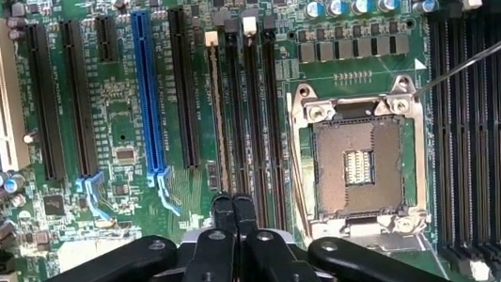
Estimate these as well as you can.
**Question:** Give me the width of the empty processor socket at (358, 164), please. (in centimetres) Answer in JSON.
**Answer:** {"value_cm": 4.8}

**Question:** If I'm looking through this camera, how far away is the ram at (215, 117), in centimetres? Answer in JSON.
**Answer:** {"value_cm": 21.2}

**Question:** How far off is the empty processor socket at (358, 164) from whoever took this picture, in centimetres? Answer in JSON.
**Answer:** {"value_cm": 21.2}

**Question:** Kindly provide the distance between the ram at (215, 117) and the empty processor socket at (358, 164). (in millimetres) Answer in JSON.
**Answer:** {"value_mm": 87}

